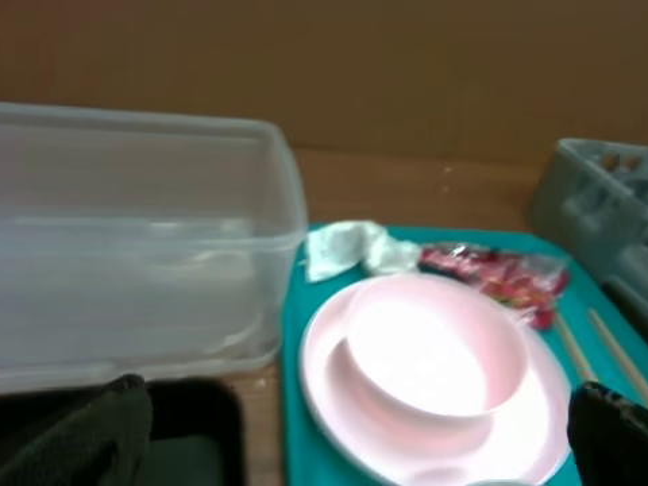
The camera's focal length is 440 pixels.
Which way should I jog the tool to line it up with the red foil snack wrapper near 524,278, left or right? right
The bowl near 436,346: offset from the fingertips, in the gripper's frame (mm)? 57 right; 142 down; 192 forward
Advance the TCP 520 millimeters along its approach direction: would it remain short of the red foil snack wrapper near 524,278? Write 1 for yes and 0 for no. 0
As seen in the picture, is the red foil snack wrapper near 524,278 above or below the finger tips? above
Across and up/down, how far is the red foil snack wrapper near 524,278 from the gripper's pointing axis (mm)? 142 right; 123 down
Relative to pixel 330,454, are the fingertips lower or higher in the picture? higher
